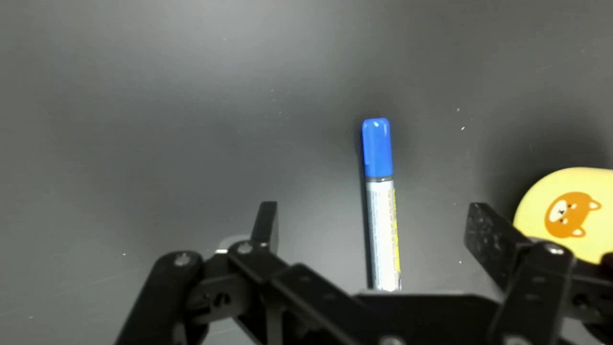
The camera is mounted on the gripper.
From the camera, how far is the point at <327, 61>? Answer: 0.225 metres.
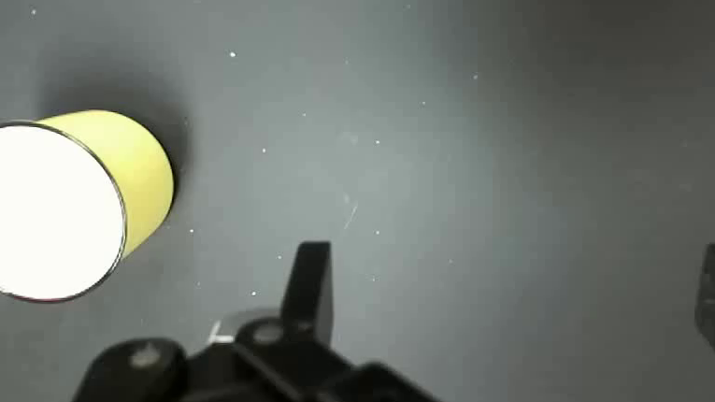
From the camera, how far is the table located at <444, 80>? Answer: 0.404 metres.
